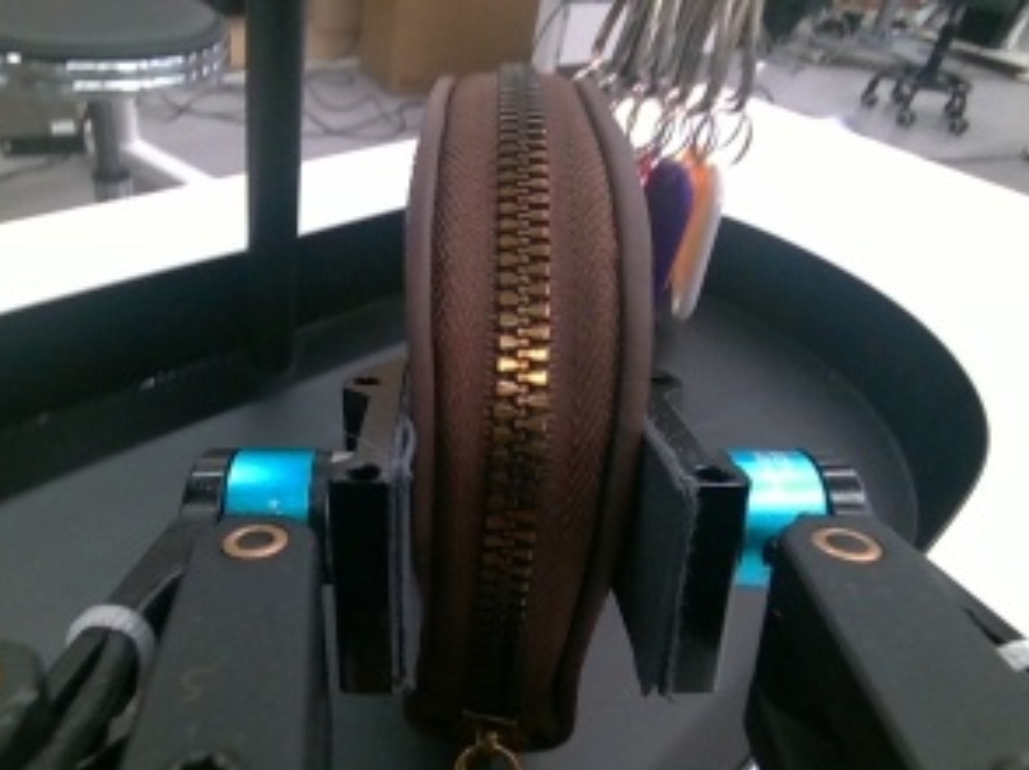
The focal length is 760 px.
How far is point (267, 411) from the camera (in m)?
0.191
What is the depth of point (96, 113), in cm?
95.9
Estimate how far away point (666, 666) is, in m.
0.084
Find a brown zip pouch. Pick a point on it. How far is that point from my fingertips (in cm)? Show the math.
Where the fingertips would meet: at (506, 470), depth ≈ 11.4 cm
Brown zip pouch: at (526, 222), depth ≈ 8.4 cm
Ahead = object depth - fingertip depth = 8.4 - 11.4 = -3.0 cm
Right of the fingertips ≈ 0.0 cm
Down from the fingertips ≈ -2.9 cm
Distance = √(ahead² + right² + down²) = √((-3.0)² + 0.0² + (-2.9)²) = 4.2 cm
